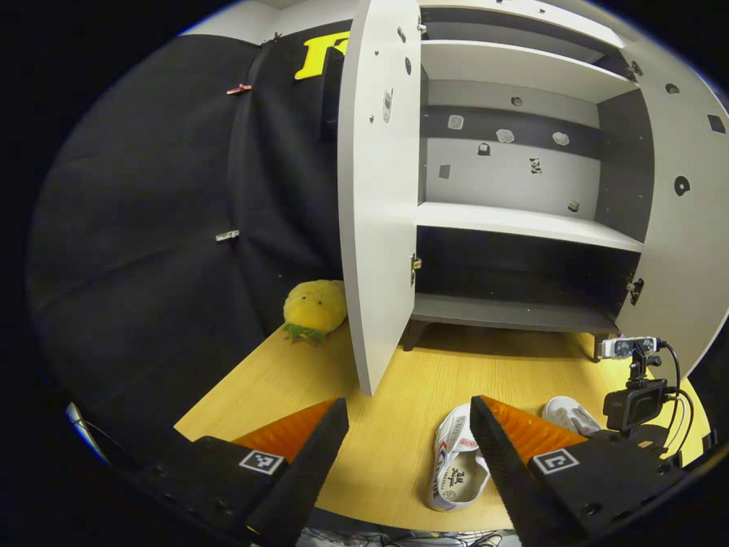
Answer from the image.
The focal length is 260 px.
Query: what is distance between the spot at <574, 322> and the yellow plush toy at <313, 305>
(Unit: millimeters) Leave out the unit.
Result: 568
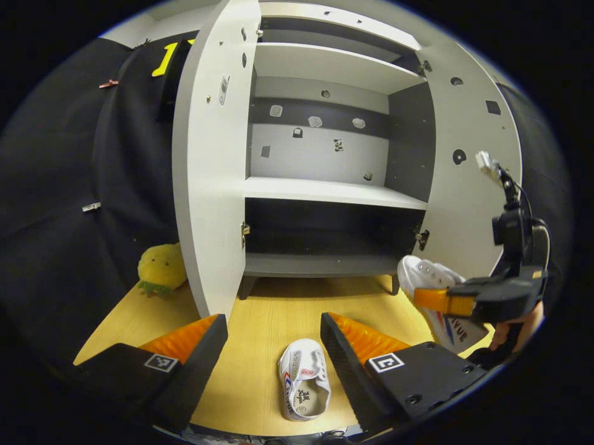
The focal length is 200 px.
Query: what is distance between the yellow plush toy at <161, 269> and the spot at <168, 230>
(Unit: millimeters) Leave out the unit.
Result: 382
